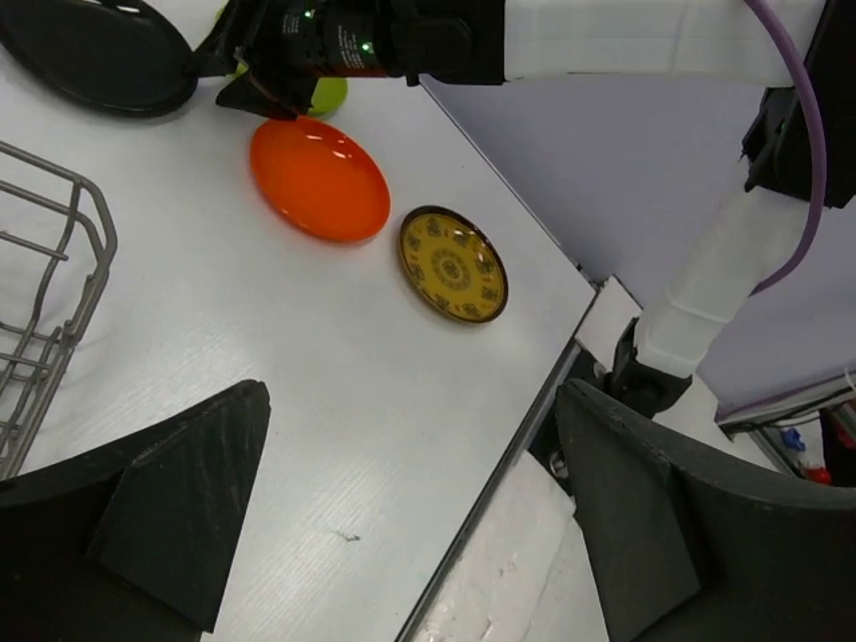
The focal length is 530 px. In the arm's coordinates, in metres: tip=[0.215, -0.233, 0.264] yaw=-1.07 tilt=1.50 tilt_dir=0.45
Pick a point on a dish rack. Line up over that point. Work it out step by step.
Dish rack: at (34, 367)
Going straight down, the gripper lands at: (192, 544)
Gap right in the image ~ -0.115 m
Gap up in the image ~ 0.084 m
Image right, in the arm's axes = (cos(yaw), sin(yaw)) = (cos(-1.07), sin(-1.07)) = (0.480, -0.877)
Image up, in the arm's axes = (-sin(yaw), cos(yaw)) = (0.877, 0.480)
Move = gap right * image right + gap up * image up = -0.115 * (0.480, -0.877) + 0.084 * (0.877, 0.480) = (0.018, 0.141) m
Target = tip + move = (0.215, -0.233) + (0.018, 0.141) = (0.233, -0.092) m
Distance to move = sqrt(0.018**2 + 0.141**2) = 0.142 m
Lined up to begin with (within 0.02 m)? 0.142 >= 0.02, so no
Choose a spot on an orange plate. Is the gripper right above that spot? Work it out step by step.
Orange plate: at (318, 179)
Going straight down, the gripper lands at: (192, 544)
Gap right in the image ~ 0.037 m
Gap up in the image ~ 0.350 m
Image right, in the arm's axes = (cos(yaw), sin(yaw)) = (cos(-1.07), sin(-1.07)) = (0.480, -0.877)
Image up, in the arm's axes = (-sin(yaw), cos(yaw)) = (0.877, 0.480)
Move = gap right * image right + gap up * image up = 0.037 * (0.480, -0.877) + 0.350 * (0.877, 0.480) = (0.325, 0.136) m
Target = tip + move = (0.215, -0.233) + (0.325, 0.136) = (0.540, -0.097) m
Distance to move = sqrt(0.325**2 + 0.136**2) = 0.352 m
Lined up (within 0.02 m)? 0.352 >= 0.02, so no
